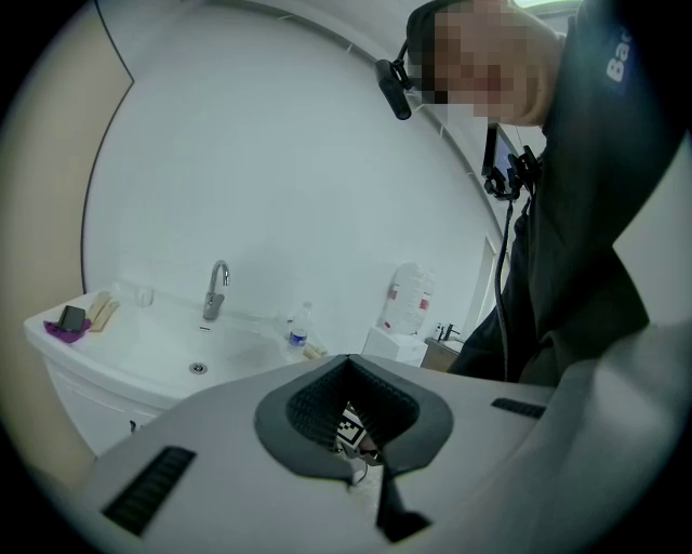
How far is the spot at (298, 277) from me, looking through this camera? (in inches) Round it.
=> 30 inches
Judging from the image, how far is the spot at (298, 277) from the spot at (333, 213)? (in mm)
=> 368 millimeters
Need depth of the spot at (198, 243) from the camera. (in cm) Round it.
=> 53 centimeters
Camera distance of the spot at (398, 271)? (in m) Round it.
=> 1.06 meters
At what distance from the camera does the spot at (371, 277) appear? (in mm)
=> 989 millimeters
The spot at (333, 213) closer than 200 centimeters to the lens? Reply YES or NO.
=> YES
